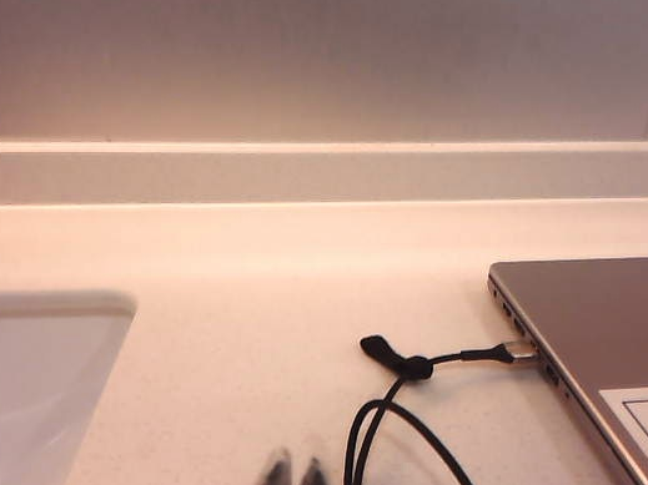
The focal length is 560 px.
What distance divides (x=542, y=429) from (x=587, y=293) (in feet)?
0.353

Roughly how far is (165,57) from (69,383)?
0.284 m

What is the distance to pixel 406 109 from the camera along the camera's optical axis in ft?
1.658

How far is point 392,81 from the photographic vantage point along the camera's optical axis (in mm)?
494

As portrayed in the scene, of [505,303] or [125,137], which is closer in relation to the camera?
[505,303]

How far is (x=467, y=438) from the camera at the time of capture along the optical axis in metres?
0.258

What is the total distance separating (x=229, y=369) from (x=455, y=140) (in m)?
0.321

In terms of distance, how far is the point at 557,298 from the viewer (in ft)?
1.079

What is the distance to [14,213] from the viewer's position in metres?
0.493

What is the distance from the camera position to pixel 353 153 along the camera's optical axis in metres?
0.506

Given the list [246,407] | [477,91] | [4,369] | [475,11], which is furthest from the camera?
[477,91]

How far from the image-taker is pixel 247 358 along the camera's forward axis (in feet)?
1.027

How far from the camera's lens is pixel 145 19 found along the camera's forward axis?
459 millimetres

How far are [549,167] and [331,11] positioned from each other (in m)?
0.243

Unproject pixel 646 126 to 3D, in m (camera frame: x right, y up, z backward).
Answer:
(0.306, 0.110, -0.529)

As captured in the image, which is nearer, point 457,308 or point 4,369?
point 4,369

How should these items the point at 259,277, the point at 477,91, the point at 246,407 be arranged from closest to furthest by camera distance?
the point at 246,407, the point at 259,277, the point at 477,91

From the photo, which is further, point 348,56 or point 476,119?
point 476,119

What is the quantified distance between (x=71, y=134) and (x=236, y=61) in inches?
6.04

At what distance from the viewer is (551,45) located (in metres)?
0.490

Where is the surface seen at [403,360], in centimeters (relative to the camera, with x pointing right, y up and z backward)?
(4.3, -6.3, -29.8)

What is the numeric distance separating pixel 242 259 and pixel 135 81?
0.183 metres

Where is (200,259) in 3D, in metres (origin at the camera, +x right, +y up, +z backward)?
(-0.091, -0.013, -0.421)
